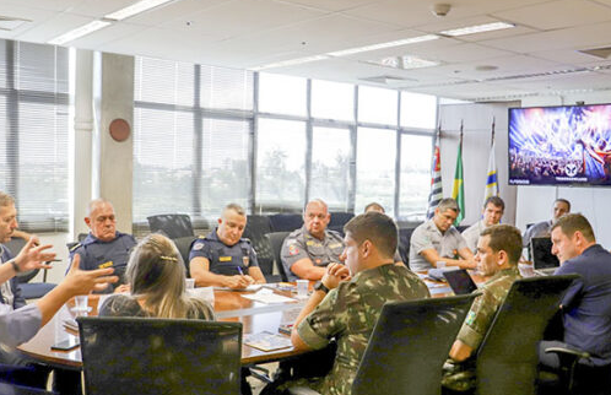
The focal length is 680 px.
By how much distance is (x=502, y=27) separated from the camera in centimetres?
545

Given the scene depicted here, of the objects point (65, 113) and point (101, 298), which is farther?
point (65, 113)

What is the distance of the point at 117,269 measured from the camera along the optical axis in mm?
4855

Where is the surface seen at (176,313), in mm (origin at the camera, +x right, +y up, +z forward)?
(-463, -416, 2413)

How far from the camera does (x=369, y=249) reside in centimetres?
294

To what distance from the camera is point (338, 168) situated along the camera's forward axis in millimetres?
10232

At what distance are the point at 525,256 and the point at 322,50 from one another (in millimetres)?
3303

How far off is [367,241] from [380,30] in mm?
3233

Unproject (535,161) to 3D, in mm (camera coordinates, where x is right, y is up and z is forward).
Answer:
(3097, 485, 9042)

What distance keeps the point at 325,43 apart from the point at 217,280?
9.39 feet

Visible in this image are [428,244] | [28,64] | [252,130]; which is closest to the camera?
[428,244]

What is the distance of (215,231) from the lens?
17.3 ft

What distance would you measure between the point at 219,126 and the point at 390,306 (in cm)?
673

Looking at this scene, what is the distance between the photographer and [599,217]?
9030 millimetres

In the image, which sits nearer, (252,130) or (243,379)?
(243,379)

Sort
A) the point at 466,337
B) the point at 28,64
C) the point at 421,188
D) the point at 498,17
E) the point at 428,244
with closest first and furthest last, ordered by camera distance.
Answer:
the point at 466,337, the point at 498,17, the point at 428,244, the point at 28,64, the point at 421,188

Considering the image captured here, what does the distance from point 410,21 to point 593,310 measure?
107 inches

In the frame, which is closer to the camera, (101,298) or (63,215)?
(101,298)

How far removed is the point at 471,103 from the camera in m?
10.8

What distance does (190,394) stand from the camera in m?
2.07

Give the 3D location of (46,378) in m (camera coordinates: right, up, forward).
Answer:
(-1.37, -0.96, 3.57)

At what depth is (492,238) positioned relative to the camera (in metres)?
3.48

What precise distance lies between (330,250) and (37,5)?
2.93 m
